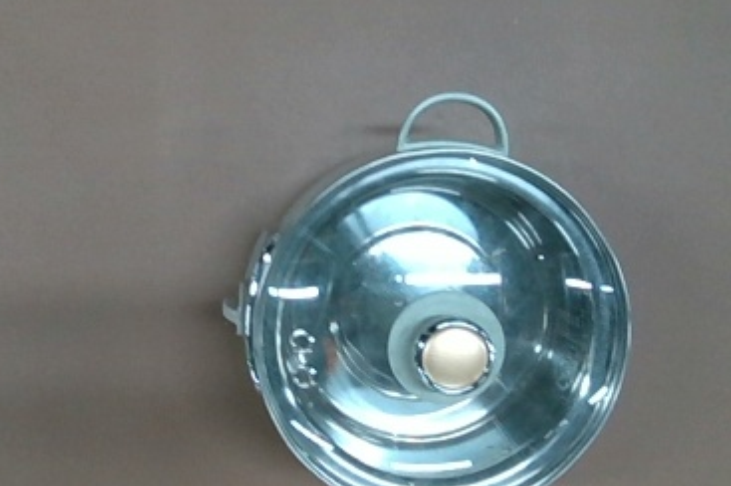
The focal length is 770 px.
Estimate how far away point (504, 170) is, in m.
0.482
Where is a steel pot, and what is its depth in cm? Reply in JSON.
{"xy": [431, 309], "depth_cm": 45.4}
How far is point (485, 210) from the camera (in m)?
0.535
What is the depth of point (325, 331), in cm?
57.1
